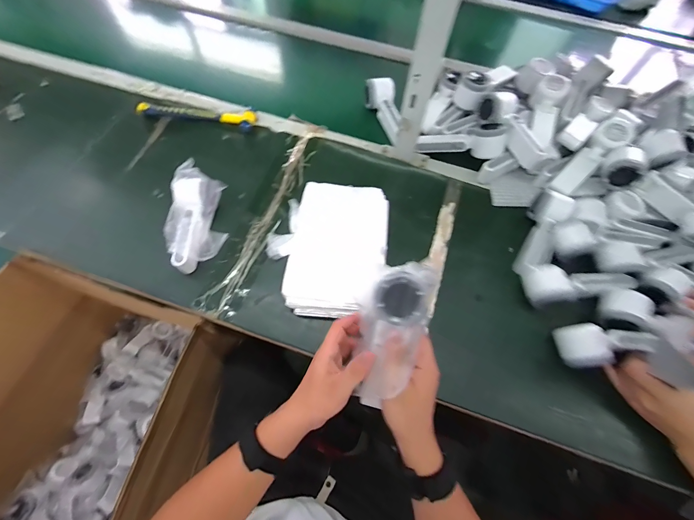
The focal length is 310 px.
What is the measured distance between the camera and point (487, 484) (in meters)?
1.059

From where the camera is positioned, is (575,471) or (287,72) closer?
(575,471)

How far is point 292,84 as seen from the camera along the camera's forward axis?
2.239 m

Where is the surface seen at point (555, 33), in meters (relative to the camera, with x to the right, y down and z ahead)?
(0.923, -1.002, 1.364)

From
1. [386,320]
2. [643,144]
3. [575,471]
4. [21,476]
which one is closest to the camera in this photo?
[386,320]

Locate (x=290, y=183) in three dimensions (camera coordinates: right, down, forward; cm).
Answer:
(-10.8, -14.6, 58.7)

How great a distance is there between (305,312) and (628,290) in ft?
1.653

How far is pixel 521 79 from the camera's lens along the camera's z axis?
2.109ft

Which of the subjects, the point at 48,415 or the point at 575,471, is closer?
the point at 48,415

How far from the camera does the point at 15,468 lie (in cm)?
73.9

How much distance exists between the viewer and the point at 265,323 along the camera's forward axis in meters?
0.489

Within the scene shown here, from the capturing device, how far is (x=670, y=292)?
1.484 ft

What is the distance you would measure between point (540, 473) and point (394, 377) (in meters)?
0.922

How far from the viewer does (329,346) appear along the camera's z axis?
370 millimetres

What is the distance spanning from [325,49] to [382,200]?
195.8cm

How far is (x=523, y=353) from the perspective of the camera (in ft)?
1.747

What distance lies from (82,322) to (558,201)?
1.105m

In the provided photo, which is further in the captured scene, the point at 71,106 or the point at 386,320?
the point at 71,106

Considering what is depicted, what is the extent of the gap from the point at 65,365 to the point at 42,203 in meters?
0.441

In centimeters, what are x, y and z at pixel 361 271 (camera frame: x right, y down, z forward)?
(2.2, 1.8, 48.7)

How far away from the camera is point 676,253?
0.512 metres

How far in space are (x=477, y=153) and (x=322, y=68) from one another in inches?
73.15

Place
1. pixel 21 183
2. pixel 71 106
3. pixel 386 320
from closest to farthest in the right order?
pixel 386 320 → pixel 21 183 → pixel 71 106
